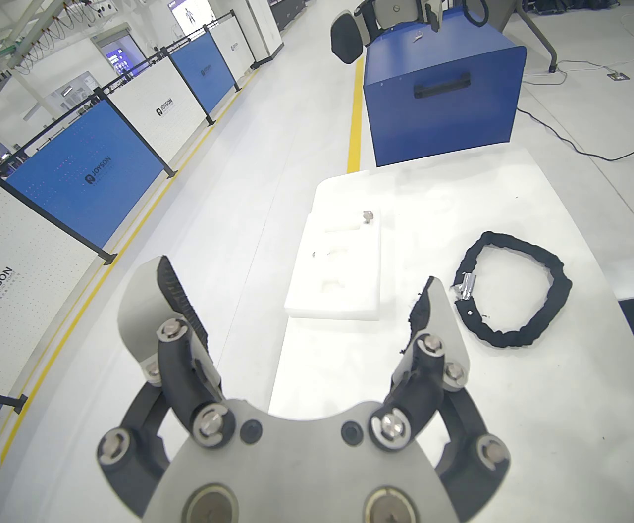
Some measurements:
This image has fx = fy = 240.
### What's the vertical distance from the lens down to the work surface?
0.464 m

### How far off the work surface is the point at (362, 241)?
0.033 m

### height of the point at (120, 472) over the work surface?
0.413 m

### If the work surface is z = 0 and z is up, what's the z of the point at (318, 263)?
0.034 m

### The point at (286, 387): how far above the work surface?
0.000 m

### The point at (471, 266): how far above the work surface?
0.017 m

